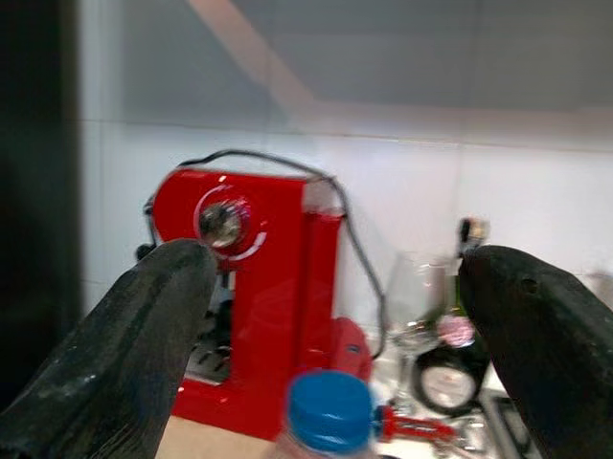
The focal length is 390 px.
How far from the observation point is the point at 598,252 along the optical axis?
1.675 ft

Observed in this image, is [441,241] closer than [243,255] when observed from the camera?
No

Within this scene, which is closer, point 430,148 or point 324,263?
point 324,263

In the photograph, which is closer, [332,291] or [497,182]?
[332,291]

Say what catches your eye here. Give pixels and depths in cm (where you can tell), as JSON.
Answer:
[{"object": "blue cap", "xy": [329, 408], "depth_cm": 13.0}, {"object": "wine glass", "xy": [416, 297]}, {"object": "dark bottle", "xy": [451, 368], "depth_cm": 44.2}]

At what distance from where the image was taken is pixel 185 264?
0.081 metres

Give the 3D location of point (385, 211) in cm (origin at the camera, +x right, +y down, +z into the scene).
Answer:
(11.6, -1.7, 56.2)

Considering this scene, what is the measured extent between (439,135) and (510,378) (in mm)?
502

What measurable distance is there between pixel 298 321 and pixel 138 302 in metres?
0.337

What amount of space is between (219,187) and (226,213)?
28 mm

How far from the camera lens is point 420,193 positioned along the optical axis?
55.0 centimetres

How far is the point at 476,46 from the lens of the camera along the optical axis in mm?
508

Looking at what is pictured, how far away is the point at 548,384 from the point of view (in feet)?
0.223

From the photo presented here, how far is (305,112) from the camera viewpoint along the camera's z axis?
57.4cm

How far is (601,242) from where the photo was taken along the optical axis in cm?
50.8

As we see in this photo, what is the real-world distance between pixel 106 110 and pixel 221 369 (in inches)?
18.41

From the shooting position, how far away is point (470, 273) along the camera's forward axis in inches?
3.77

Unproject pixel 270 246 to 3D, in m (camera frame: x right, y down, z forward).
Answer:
(-0.034, 0.022, 0.382)
